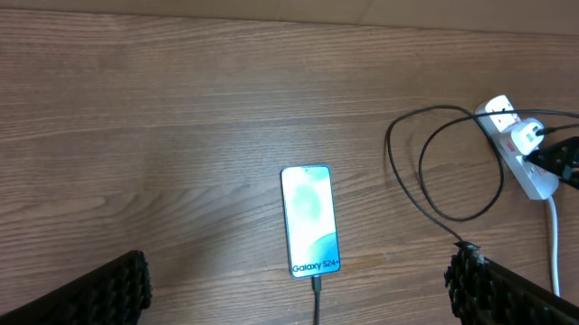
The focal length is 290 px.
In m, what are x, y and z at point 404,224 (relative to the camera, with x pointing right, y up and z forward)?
(0.187, -0.100, 0.478)

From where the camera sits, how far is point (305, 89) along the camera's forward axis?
0.47 m

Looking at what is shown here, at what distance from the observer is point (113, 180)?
14.96 inches

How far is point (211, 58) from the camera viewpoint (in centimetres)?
43.5

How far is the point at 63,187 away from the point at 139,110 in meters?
0.13

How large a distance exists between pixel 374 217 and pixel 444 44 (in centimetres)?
35.8

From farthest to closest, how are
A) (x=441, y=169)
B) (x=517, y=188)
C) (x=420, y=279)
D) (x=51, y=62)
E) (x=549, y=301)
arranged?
1. (x=517, y=188)
2. (x=441, y=169)
3. (x=420, y=279)
4. (x=51, y=62)
5. (x=549, y=301)

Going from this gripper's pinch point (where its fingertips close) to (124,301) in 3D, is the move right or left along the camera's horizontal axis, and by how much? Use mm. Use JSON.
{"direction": "left", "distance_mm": 43}

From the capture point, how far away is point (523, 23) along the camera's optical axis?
1.868 feet

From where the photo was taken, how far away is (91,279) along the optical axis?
0.226ft

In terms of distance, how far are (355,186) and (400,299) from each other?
0.19 meters

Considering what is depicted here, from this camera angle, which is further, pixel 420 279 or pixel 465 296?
pixel 420 279

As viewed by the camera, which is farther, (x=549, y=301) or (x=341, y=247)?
(x=341, y=247)

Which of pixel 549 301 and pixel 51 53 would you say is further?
pixel 51 53

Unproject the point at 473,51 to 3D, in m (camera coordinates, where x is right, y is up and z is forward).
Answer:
(0.357, 0.217, 0.567)

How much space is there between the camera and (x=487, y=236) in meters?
0.52

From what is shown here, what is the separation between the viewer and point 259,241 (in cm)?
41.6

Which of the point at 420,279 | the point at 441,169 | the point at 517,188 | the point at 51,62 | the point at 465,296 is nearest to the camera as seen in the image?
the point at 465,296

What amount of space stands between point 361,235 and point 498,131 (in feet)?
1.05

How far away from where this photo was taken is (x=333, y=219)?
43.8 centimetres

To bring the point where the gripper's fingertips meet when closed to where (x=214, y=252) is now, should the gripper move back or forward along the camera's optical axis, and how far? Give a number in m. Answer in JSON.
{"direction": "forward", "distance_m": 0.304}

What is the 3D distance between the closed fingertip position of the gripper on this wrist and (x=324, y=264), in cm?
35.4

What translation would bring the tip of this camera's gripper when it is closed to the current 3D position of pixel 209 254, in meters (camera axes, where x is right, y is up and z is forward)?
(-0.108, -0.090, 0.302)

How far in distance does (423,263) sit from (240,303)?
0.976 feet

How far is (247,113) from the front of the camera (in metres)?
0.44

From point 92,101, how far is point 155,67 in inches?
3.67

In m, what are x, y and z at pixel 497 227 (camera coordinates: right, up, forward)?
(0.372, -0.115, 0.524)
